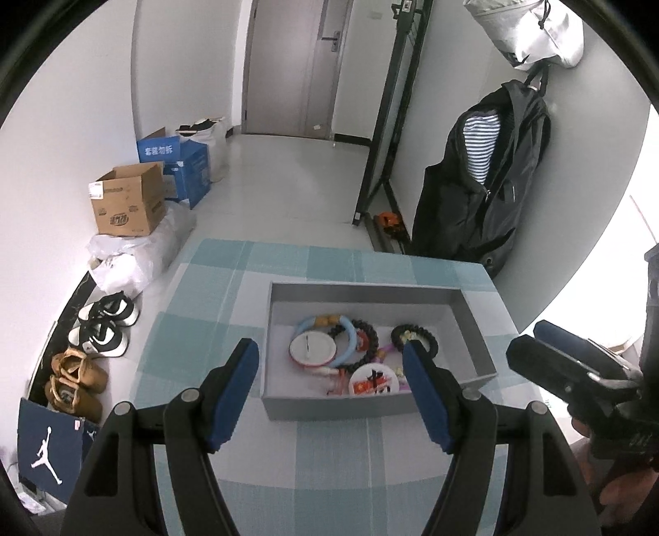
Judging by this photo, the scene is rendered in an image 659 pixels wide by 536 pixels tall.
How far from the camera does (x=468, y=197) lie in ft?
1.25

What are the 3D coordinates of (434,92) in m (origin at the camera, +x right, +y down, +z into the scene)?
(0.440, -0.791, 0.779)

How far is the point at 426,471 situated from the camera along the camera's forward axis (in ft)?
0.52

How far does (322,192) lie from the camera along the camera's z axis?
133.1cm

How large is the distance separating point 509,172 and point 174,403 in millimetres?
484

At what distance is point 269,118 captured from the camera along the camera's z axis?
194.6 centimetres

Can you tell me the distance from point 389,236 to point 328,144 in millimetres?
1420

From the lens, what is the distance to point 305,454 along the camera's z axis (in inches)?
6.43

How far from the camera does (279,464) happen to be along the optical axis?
0.505 ft

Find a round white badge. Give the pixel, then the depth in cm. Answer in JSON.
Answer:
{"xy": [311, 350], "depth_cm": 21.4}

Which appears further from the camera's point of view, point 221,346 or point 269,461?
point 221,346

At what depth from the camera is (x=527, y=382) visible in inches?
8.63

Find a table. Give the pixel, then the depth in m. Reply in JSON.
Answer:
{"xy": [231, 288], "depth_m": 0.266}

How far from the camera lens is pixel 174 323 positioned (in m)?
0.22

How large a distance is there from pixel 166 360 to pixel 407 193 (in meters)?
1.19

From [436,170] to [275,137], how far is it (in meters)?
1.95

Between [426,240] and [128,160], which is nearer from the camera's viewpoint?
[426,240]

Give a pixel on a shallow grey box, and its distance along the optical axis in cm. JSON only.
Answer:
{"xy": [363, 295], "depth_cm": 22.2}

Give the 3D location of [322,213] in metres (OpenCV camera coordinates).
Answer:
(-0.034, -0.323, 1.179)

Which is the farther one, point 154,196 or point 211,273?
point 154,196

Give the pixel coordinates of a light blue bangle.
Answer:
(350, 336)
